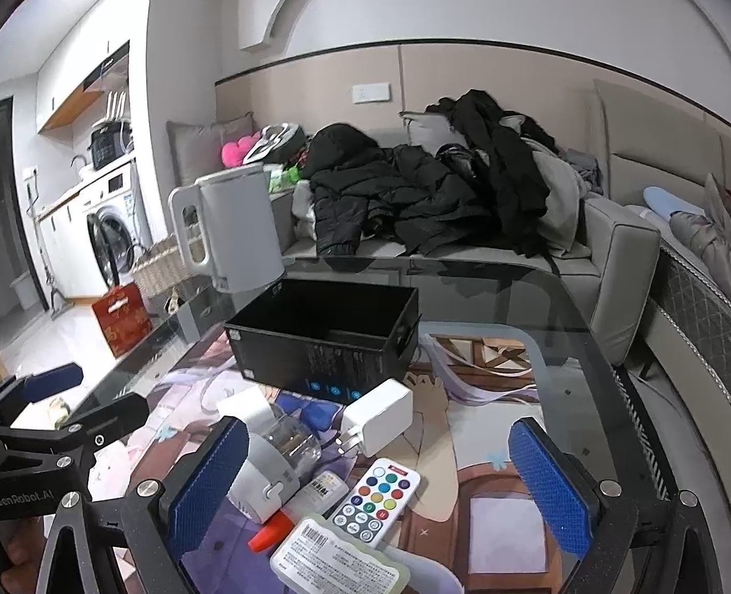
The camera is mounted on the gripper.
Q1. Please report the distance between the lens and the spot at (497, 544). I need it in centimetres. Return JSON.
A1. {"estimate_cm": 16}

Q2. Give me the depth of the spot at (648, 289). I need it in centimetres. Return JSON.
A2. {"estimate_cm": 69}

Q3. the depth at the spot at (204, 284)? I need it in centimetres. Return JSON.
A3. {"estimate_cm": 114}

Q4. What's the depth to the spot at (357, 60)? I need it in centimetres. Return JSON.
A4. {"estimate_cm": 125}

Q5. Find the depth of the spot at (128, 335). I need it in centimetres. Return JSON.
A5. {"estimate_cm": 123}

Q6. Could you check if the spot at (256, 88) is closer to the camera than 60 centimeters? Return JSON.
A6. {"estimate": false}

Q7. the depth at the spot at (284, 66)? I need it in centimetres. Return JSON.
A7. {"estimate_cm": 133}

